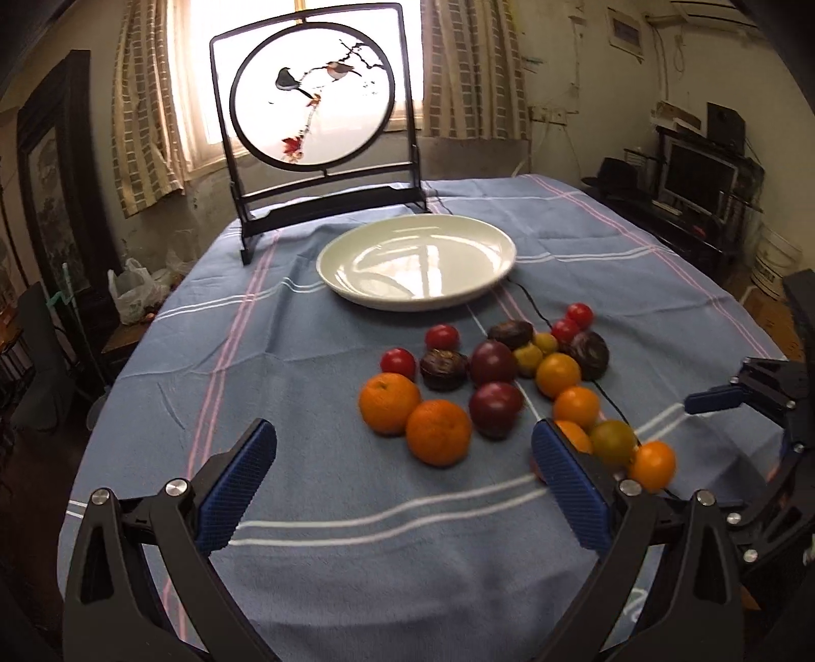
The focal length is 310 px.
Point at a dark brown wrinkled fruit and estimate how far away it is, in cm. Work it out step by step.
Position in the image: (442, 368)
Opposite edges: (420, 369), (466, 372)
Apparent size = √((466 - 420)² + (372 - 369)²) = 46 px
True size ≈ 3.7 cm
Distance = focal length × true size / apparent size = 310 × 3.7 / 46 = 24.9 cm
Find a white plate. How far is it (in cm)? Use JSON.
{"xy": [411, 263], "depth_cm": 41.3}
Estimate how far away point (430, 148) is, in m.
1.103
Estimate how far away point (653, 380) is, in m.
0.224
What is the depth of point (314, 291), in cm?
38.6
